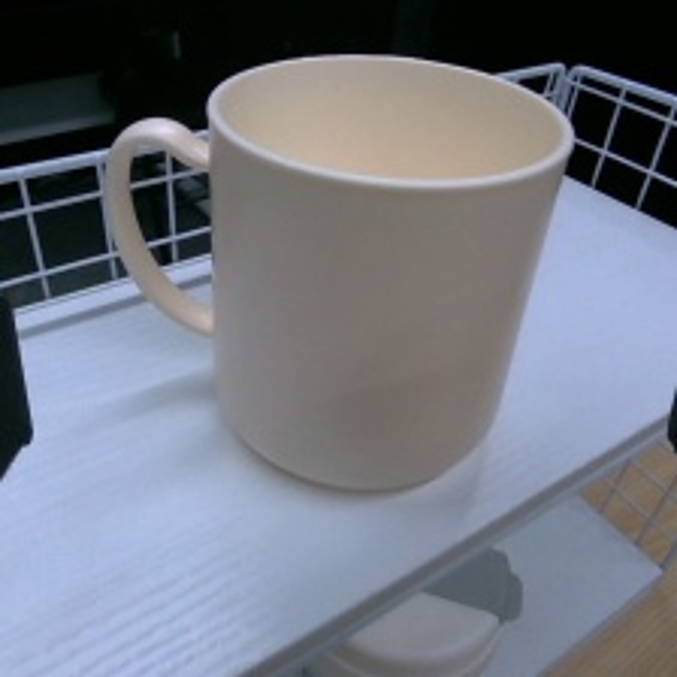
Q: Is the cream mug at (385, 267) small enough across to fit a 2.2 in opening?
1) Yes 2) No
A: 2) No
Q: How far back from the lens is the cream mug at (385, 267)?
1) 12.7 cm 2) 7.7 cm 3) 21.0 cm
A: 1) 12.7 cm
